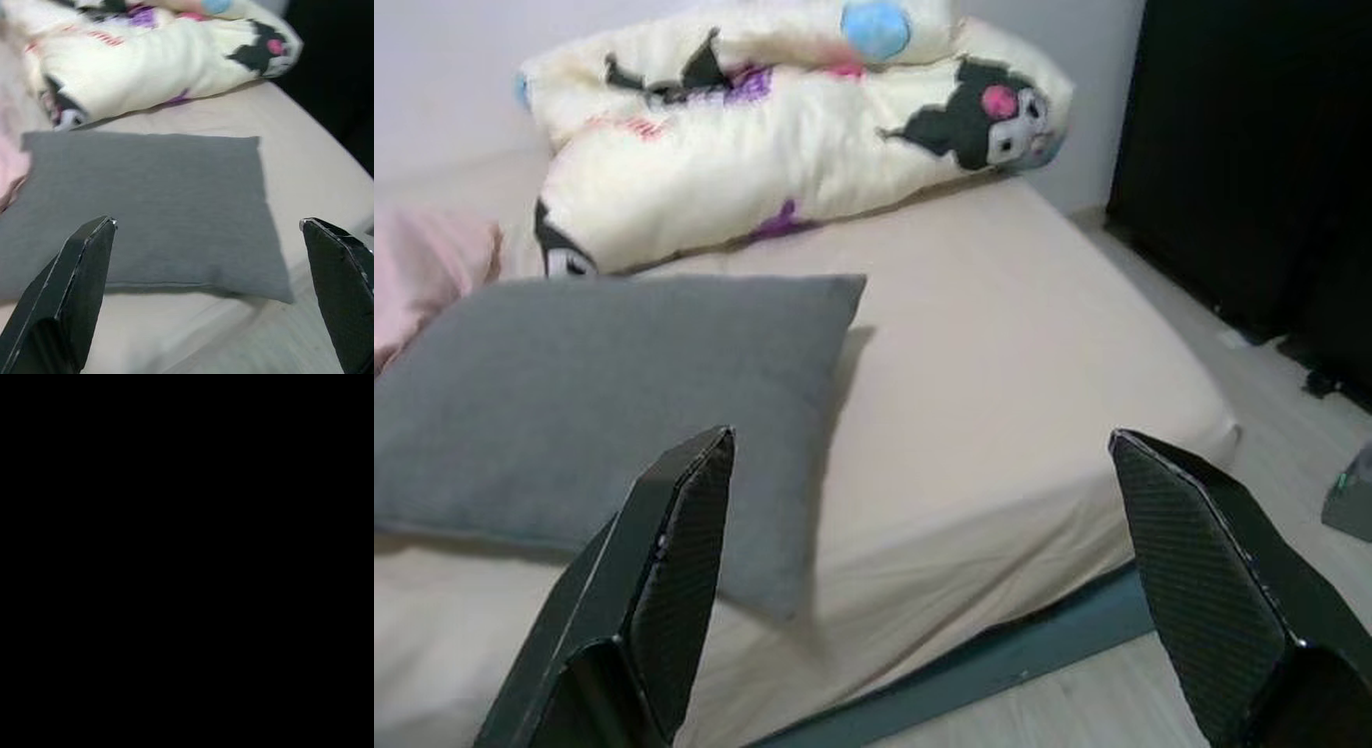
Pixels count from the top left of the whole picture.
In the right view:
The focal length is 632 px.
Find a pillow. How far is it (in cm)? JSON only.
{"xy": [609, 405], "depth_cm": 44.0}
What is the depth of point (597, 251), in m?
0.687
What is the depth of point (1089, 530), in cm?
54.0
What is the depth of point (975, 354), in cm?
61.4
